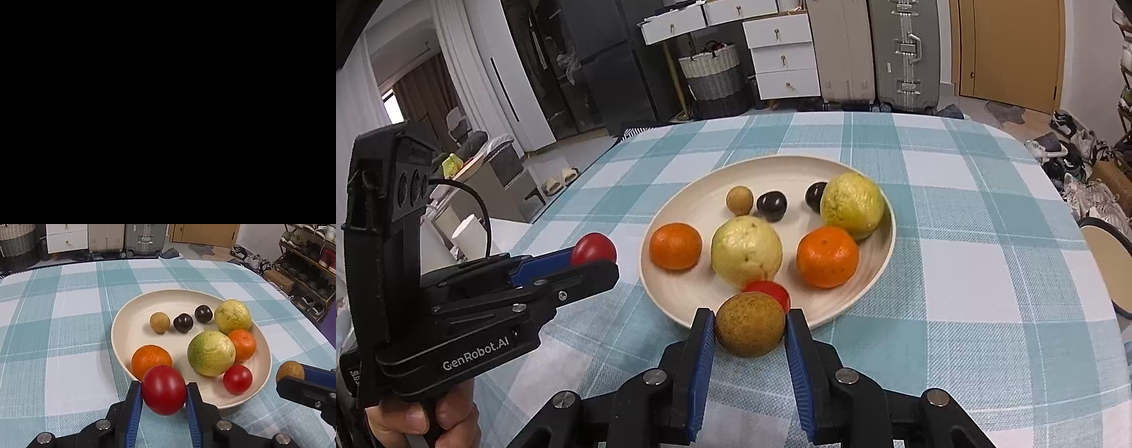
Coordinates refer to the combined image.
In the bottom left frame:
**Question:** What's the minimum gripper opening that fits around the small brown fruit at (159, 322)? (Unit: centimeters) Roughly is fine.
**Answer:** Best guess: 3 cm.

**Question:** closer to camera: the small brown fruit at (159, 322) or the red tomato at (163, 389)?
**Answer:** the red tomato

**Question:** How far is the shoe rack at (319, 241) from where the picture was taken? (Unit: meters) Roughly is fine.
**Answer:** Roughly 1.31 m.

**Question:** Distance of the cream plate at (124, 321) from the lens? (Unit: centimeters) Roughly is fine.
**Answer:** It's 29 cm away.

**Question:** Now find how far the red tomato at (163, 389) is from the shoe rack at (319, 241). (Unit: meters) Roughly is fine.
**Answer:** 2.18 m

